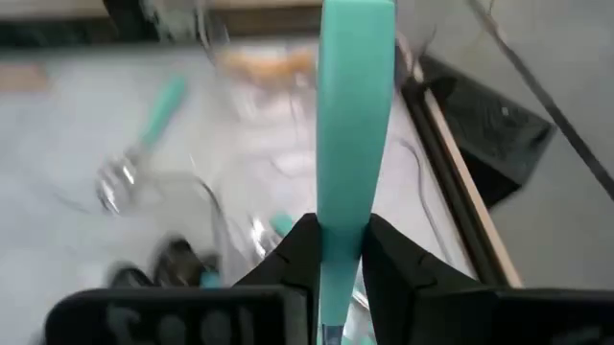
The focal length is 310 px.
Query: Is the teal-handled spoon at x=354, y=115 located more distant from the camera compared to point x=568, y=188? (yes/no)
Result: No.
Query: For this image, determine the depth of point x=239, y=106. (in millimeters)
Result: 430 millimeters.
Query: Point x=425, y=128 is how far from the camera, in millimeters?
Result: 415 millimeters.
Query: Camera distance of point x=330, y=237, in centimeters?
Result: 9.3 centimeters.
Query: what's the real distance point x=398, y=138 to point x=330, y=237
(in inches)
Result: 13.9 inches.
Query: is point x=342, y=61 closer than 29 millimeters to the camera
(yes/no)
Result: No.
